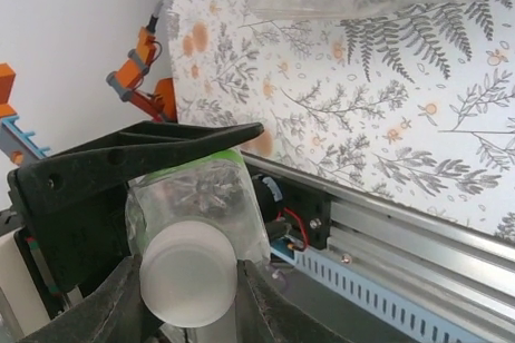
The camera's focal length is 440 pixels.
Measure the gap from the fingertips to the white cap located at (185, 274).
about 0.9 cm
